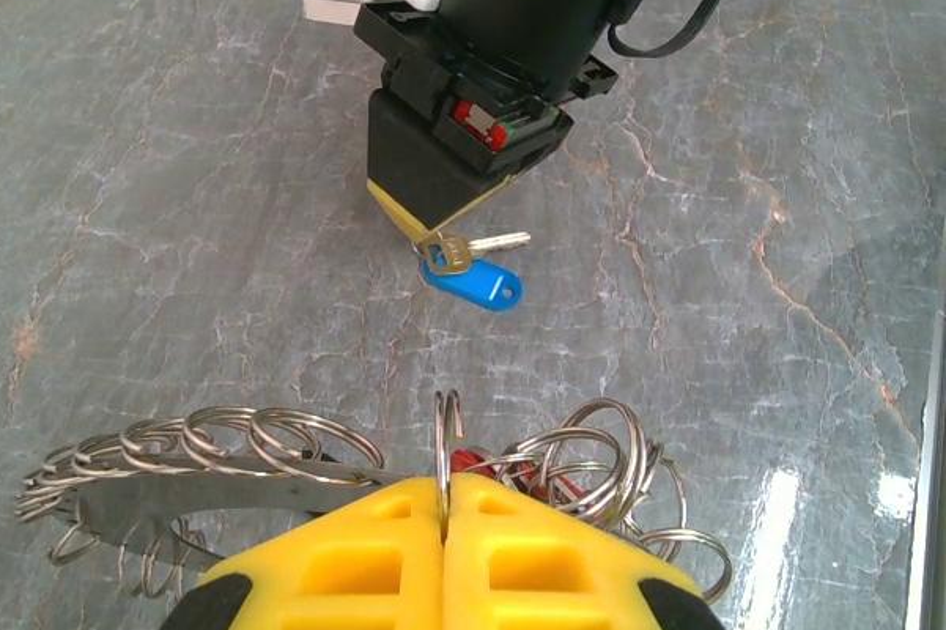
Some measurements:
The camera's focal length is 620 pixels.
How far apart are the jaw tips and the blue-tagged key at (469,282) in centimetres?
It measures 19.1cm.
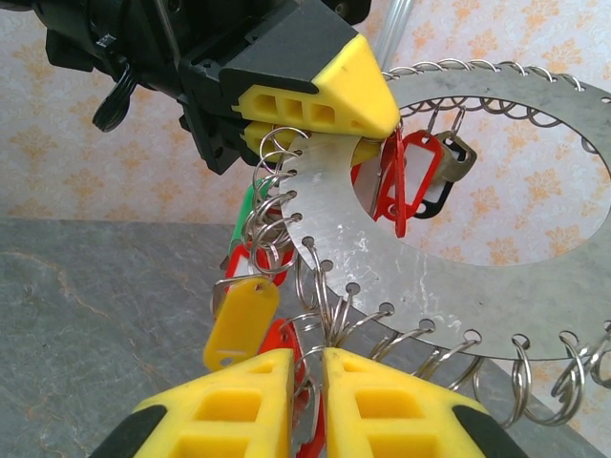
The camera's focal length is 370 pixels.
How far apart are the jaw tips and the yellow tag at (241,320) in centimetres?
It measures 6.4cm.
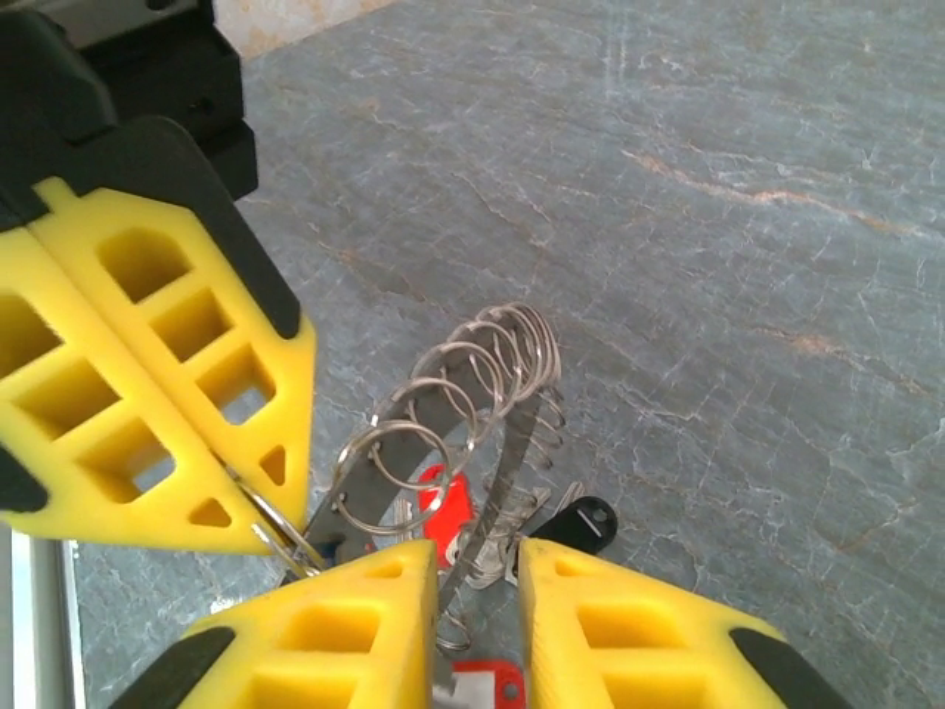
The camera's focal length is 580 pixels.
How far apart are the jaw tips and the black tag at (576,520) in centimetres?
It measures 15.1cm.
